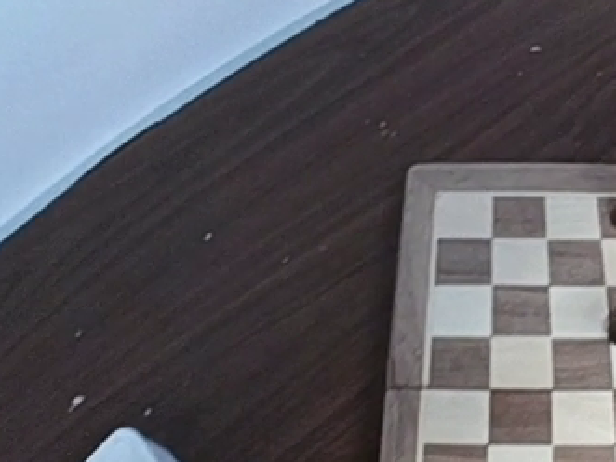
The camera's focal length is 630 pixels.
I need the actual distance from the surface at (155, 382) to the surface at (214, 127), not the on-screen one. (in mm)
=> Straight line: 206 millimetres.
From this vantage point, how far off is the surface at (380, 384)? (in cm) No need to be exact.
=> The surface at (380, 384) sits about 33 centimetres away.
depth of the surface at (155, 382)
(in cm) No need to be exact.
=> It's about 37 centimetres away.
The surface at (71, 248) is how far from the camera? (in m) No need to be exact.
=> It's roughly 0.45 metres from the lens.
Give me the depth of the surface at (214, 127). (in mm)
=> Approximately 484 millimetres.
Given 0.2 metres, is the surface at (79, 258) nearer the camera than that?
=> no
